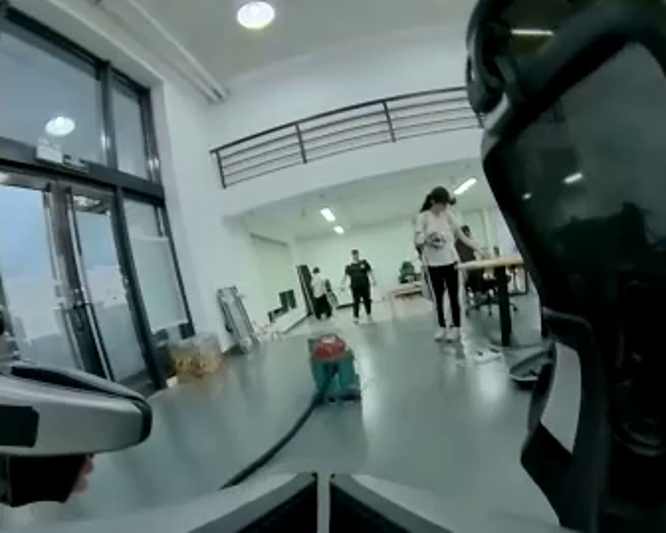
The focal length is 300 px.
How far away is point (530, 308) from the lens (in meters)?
3.65

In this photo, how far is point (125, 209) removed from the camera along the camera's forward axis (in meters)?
3.40

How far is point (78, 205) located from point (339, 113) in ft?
13.92

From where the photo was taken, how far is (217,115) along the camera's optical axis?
18.103 feet

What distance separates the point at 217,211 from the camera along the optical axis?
5192mm

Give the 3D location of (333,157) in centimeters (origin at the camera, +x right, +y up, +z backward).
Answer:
(2.5, 185.2, -512.4)

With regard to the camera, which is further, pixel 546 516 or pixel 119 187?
pixel 119 187

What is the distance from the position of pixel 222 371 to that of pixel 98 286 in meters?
1.84

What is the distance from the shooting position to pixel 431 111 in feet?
16.41

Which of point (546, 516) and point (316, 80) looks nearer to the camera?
point (546, 516)

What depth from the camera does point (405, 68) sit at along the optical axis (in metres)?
5.09

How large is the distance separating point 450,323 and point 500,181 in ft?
9.31

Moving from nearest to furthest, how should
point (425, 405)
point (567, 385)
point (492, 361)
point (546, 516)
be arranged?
point (567, 385), point (546, 516), point (425, 405), point (492, 361)

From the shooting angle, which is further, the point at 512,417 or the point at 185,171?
the point at 185,171

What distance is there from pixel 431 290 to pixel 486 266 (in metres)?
0.83

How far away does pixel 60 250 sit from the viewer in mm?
2293

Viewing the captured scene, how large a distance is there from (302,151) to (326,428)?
15.458ft

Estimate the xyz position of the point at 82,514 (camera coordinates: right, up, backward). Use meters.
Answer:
(-1.324, -1.220, -0.921)

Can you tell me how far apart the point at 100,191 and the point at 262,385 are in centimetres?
289.3

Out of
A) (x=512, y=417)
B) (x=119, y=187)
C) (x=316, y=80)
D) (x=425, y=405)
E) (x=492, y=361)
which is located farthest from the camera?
(x=316, y=80)

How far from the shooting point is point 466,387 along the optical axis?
70.56 inches

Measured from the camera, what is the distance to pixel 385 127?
16.759ft

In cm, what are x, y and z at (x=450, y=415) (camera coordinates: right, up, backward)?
(67.5, -80.5, -148.5)
